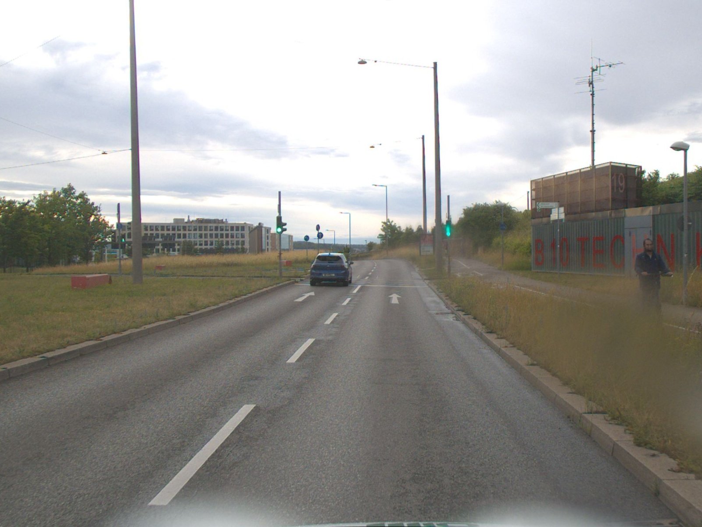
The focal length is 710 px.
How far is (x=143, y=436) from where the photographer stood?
6.03 metres

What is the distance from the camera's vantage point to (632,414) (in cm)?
612

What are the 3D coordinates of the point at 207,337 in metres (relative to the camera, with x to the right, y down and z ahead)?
(-2.64, 1.29, 13.22)

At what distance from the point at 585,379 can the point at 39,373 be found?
21.9ft

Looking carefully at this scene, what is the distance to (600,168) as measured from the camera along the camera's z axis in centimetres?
3488

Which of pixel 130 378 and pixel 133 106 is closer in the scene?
pixel 130 378

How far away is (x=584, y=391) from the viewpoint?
6.84 m

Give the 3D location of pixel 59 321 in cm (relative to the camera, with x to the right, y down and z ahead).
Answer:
(-538, 101, 1335)

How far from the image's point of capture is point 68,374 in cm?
901

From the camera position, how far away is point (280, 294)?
84.2ft

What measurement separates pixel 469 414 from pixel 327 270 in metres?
24.5

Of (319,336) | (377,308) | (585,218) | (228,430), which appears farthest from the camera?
(585,218)

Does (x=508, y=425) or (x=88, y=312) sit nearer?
(x=508, y=425)

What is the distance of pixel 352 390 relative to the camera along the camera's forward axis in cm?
811

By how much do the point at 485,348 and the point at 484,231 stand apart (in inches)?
2281

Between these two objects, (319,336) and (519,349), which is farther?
(319,336)

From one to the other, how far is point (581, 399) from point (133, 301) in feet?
48.4

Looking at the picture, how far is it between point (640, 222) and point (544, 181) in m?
10.8

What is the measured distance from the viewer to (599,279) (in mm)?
30225

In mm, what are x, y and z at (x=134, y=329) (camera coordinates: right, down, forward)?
(-3987, 1159, 13267)

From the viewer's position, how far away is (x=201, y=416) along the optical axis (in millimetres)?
6748

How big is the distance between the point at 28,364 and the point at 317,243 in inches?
2326

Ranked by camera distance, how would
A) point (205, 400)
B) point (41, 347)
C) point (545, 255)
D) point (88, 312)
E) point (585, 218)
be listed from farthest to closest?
point (545, 255) > point (585, 218) > point (88, 312) > point (41, 347) > point (205, 400)
